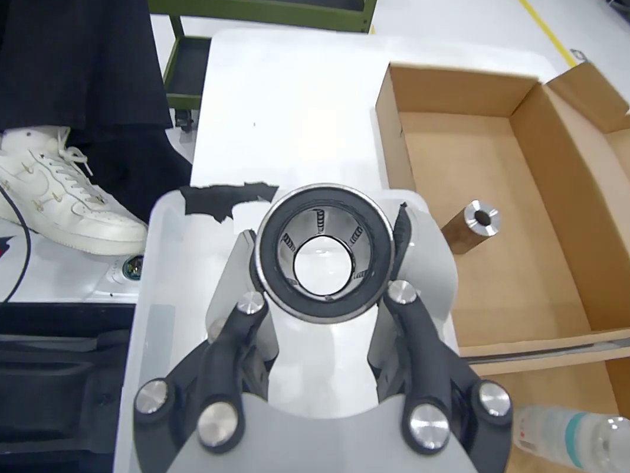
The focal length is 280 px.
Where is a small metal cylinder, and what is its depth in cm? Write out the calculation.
Position in the image: (471, 226)
Edge pixels: (462, 210), (481, 242)
Size in pixels = sqrt((481 - 462)**2 + (242 - 210)**2) = 37 px
Physical size ~ 3.5 cm
Depth = focal length * physical size / size in pixels = 280 * 3.5 / 37 = 26.5 cm
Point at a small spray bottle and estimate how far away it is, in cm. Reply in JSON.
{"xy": [601, 444], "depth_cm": 15.5}
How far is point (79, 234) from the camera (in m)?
0.344
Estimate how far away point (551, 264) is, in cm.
31.1
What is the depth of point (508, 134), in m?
0.394
